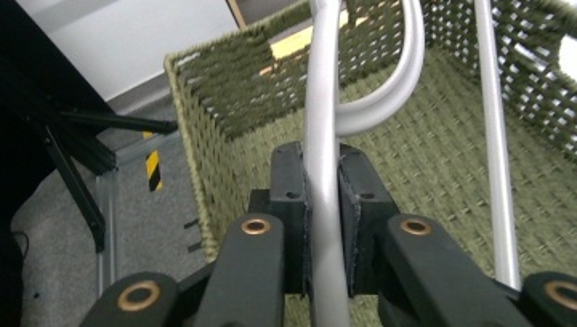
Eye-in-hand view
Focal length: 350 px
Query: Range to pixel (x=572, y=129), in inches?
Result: 9.7
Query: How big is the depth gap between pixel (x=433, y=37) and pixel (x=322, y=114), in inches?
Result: 10.2
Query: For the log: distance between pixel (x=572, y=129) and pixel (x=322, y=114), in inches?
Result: 9.4
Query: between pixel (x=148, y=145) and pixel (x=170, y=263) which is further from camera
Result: pixel (x=148, y=145)
